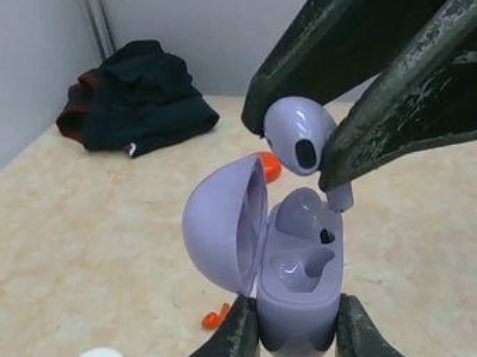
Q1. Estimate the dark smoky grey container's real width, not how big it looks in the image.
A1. not in view

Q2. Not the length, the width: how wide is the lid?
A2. 2.1cm

